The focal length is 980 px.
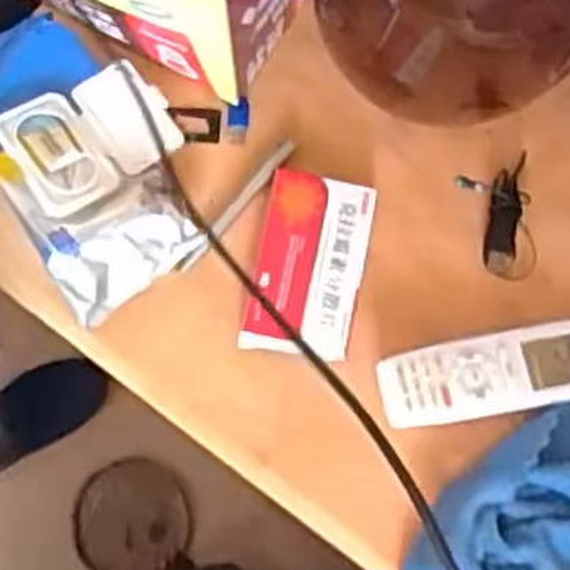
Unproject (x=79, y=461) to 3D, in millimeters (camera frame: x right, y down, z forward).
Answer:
(-248, 210, 1199)

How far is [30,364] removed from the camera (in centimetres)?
120.7

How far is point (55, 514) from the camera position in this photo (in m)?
1.188

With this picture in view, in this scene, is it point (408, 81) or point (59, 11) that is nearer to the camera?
point (408, 81)

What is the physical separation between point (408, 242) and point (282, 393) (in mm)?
141

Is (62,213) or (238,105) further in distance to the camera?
(238,105)

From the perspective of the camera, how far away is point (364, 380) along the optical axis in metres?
0.696

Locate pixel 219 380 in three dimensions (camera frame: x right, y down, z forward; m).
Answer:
(-0.047, 0.066, 0.709)

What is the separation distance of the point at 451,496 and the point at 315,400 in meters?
0.107

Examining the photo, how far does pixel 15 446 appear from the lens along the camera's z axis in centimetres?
118.4

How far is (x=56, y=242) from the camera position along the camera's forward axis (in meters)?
0.674

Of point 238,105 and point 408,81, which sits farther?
point 238,105

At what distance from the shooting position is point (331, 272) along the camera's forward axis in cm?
71.2

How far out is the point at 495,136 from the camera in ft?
2.424

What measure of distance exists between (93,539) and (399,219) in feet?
2.153

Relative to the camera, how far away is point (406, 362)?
69.6 centimetres

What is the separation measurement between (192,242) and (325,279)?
98mm

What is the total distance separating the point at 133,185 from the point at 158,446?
0.590 metres

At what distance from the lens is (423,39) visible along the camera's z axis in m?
0.621

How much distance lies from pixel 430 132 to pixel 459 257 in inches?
3.76

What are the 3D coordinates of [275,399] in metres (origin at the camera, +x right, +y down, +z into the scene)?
(-0.008, 0.078, 0.706)
